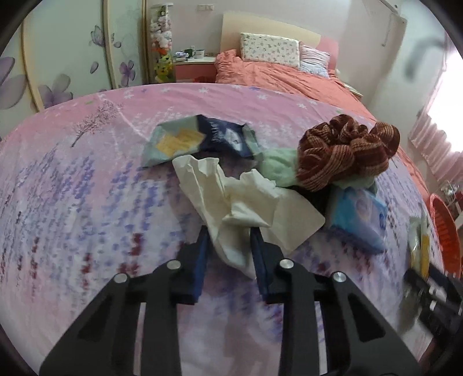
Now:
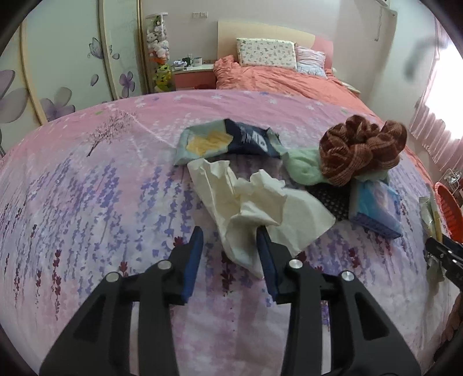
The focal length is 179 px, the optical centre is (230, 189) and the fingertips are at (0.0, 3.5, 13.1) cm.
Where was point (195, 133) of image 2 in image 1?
[167, 131]
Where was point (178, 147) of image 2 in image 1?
[150, 144]
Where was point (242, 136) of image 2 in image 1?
[213, 135]
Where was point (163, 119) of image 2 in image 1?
[146, 112]
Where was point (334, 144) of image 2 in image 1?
[314, 144]
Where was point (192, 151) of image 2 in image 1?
[161, 150]
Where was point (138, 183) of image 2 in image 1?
[109, 176]
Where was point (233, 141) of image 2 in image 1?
[205, 139]
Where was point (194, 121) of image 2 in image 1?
[175, 115]
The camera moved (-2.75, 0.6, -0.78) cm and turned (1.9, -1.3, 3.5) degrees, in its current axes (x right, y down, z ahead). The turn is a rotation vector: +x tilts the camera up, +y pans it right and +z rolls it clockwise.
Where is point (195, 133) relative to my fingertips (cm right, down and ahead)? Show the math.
Same point in image 1: (167, 131)
Lens distortion: too large to triangulate
Depth ≈ 18.3 cm
Right of the camera ≈ -3.7 cm
Down from the camera ≈ -6.0 cm
Offset = (right, down, depth) - fingertips = (-3.7, -6.0, 18.3) - (0.0, 3.5, 13.1) = (-3.7, -9.5, 5.2) cm
If I closed now, would that point be between the fingertips? no
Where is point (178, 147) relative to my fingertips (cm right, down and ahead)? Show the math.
Same point in image 1: (150, 144)
Lens distortion: too large to triangulate
Depth ≈ 18.1 cm
Right of the camera ≈ -5.5 cm
Down from the camera ≈ -4.5 cm
Offset = (right, down, depth) - fingertips = (-5.5, -4.5, 18.1) - (0.0, 3.5, 13.1) = (-5.5, -8.0, 5.0) cm
If I closed now, would that point be between the fingertips? no
